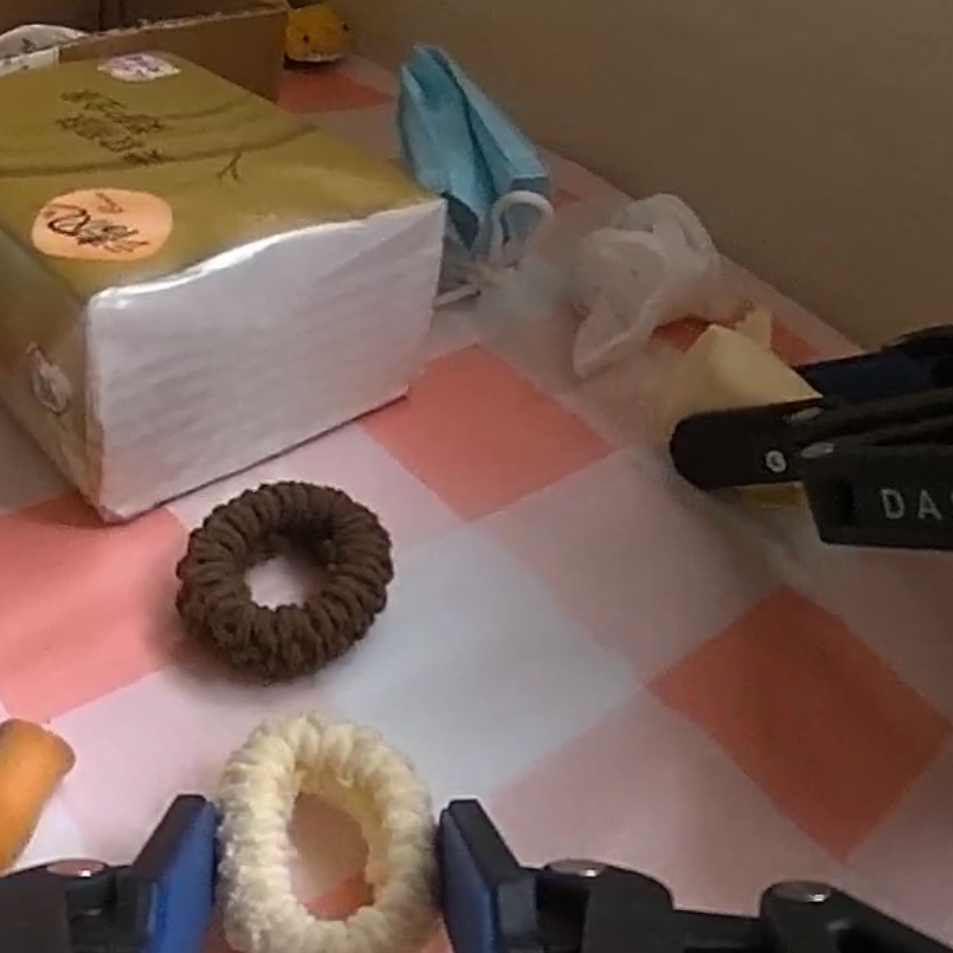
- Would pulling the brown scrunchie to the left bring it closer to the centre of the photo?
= no
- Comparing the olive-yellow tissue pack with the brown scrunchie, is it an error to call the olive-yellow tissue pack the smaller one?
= yes
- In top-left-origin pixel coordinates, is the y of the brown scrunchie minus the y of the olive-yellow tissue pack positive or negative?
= positive
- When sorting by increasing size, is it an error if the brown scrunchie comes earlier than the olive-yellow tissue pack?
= no
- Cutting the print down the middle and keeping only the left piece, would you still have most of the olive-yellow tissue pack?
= yes
